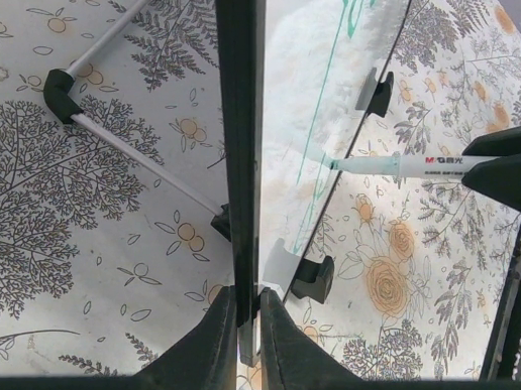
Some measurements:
Operator: Under 15 centimetres from my fingertips to the white marker?
Robot: yes
